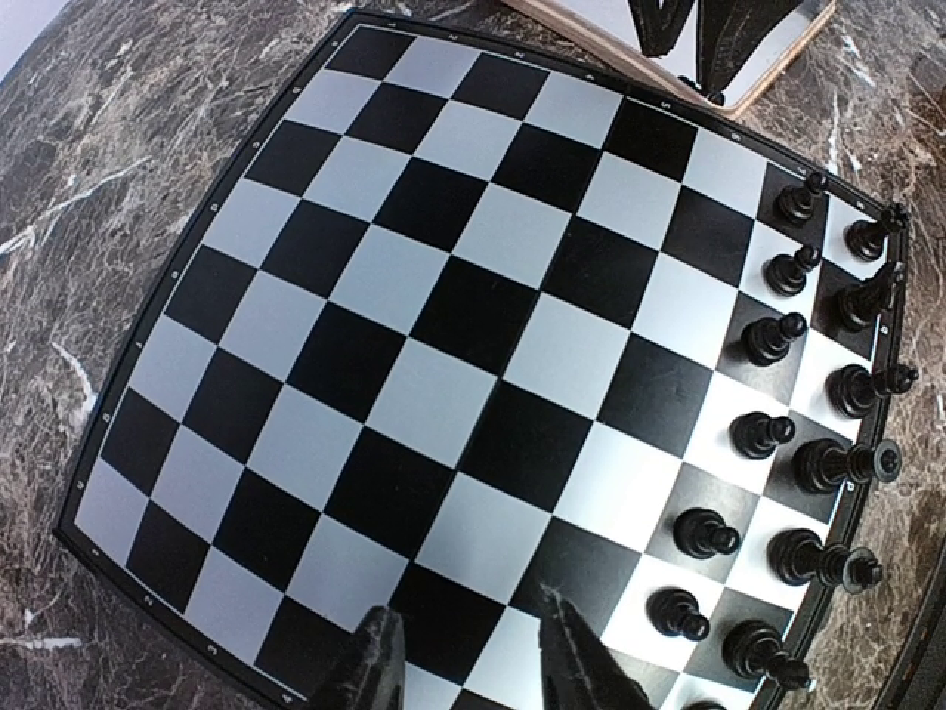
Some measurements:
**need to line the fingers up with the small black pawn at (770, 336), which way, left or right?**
Right

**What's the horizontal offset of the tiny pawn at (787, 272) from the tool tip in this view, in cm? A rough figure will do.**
11 centimetres right

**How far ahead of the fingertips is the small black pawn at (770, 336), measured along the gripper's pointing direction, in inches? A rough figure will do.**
3 inches

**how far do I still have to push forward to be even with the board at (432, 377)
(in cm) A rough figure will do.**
8 centimetres

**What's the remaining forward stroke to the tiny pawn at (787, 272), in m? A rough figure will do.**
0.09 metres

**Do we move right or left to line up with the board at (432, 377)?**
Left

